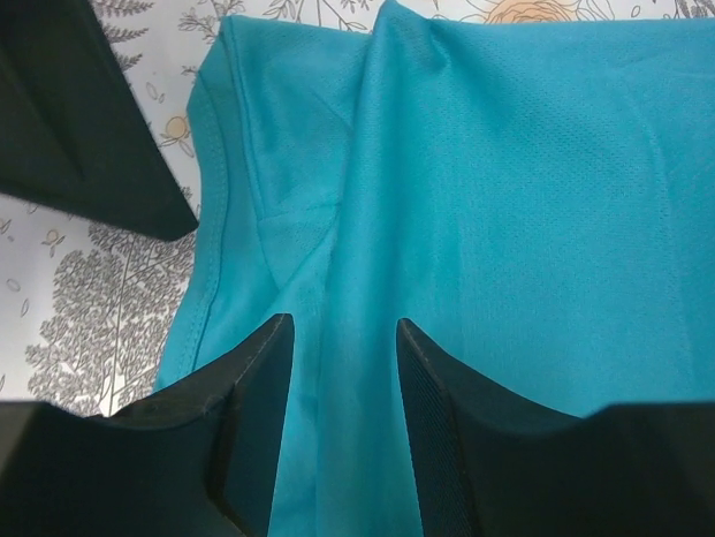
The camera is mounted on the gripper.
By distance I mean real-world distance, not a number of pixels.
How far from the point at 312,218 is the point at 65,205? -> 9.0 cm
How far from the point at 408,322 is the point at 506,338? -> 5.4 cm
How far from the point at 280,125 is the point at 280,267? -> 6.2 cm
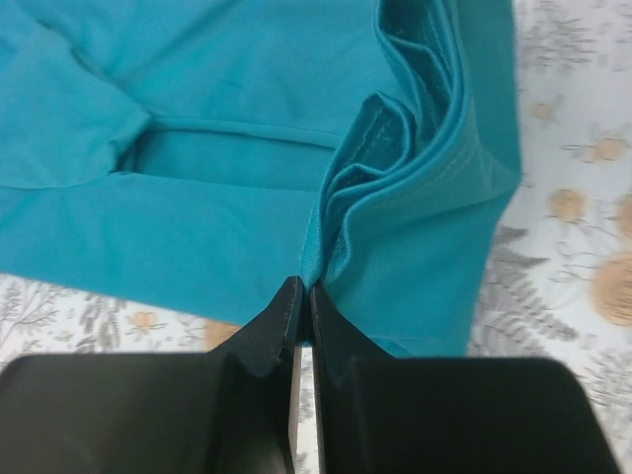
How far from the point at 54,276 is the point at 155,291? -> 8.8 cm
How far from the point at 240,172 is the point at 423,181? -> 14.7 cm
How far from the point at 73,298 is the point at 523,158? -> 32.6 cm
